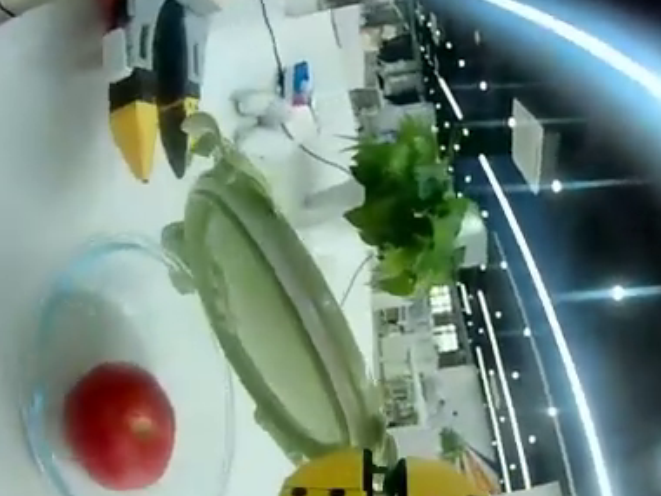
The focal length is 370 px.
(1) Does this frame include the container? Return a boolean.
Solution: true
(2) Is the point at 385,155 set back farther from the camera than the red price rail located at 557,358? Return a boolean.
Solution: no red price rail visible
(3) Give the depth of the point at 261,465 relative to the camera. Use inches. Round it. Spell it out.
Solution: fourteen inches
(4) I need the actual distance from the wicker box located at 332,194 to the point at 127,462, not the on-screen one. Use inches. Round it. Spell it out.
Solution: no wicker box visible
